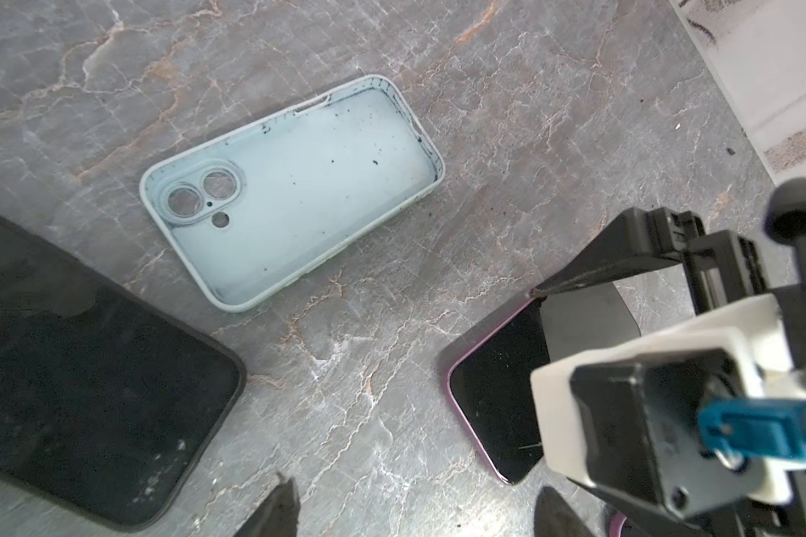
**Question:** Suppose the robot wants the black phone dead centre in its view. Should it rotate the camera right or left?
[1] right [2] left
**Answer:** [2]

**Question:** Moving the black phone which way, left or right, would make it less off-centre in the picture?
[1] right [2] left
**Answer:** [1]

